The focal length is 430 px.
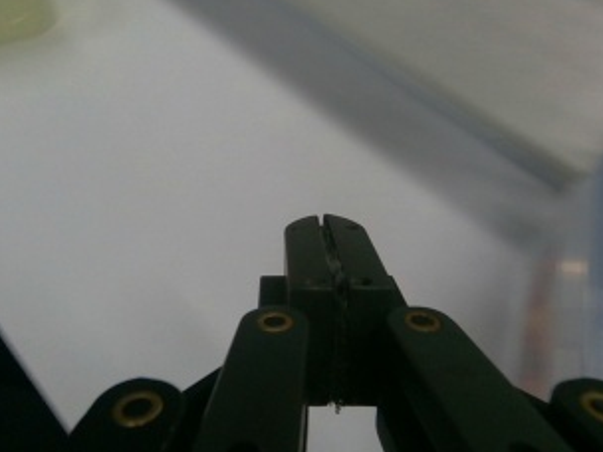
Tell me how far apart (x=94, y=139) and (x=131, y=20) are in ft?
0.328

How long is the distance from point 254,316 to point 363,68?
230mm

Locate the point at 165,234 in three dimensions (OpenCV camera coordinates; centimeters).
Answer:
(-7.1, 0.5, 22.2)

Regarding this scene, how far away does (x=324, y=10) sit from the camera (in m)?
0.274

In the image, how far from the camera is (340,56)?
0.901 feet

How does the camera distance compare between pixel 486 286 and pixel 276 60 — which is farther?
pixel 276 60

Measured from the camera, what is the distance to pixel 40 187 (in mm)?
234

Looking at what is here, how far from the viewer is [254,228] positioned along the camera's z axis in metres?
0.223

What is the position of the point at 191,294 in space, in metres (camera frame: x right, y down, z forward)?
(-0.054, 0.033, 0.208)

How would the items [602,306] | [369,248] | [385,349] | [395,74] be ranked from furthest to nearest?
[395,74] > [602,306] > [369,248] > [385,349]

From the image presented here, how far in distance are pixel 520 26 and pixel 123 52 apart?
249 mm

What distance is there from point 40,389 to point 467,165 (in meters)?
0.240

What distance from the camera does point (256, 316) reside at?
0.250 ft

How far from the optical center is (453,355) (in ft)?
0.215

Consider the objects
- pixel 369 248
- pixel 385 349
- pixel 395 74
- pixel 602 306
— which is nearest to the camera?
pixel 385 349

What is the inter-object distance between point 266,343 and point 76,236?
191 millimetres

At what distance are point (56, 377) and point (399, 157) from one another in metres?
0.204

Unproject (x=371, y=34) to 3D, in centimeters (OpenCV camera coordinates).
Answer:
(4.2, -11.6, 26.3)

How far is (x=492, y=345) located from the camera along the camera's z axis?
197 mm

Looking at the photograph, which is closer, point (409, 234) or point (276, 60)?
point (409, 234)

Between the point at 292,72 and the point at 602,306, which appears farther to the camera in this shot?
the point at 292,72

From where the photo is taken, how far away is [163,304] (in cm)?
20.6

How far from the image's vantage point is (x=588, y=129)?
230 mm
